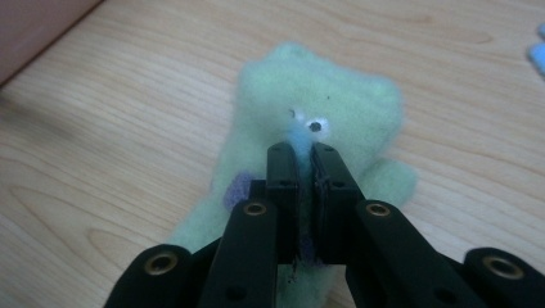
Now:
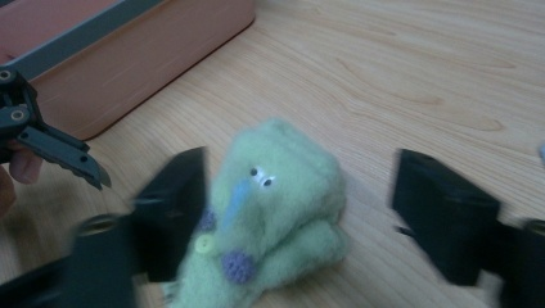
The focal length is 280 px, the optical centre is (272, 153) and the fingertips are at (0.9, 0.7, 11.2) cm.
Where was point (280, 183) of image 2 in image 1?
[335, 125]
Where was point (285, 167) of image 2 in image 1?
[337, 102]
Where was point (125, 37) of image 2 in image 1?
out of view
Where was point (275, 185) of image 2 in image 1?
[329, 129]
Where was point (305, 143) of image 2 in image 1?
[342, 68]
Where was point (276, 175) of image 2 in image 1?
[327, 114]
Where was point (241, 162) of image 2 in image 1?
[273, 102]
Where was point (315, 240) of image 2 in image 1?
[387, 182]
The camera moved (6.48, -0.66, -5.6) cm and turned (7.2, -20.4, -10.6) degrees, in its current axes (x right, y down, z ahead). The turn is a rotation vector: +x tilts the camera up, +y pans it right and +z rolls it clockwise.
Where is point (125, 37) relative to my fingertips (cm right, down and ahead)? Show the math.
In image 1: out of view, so can't triangulate
Depth ≈ 23.4 cm
Right of the camera ≈ -12.4 cm
Down from the camera ≈ -9.8 cm
Offset = (right, down, depth) - fingertips = (-12.4, -9.8, 23.4) - (0.9, 0.7, 11.2) = (-13.3, -10.5, 12.2) cm
If I closed now, would that point be between the fingertips? no
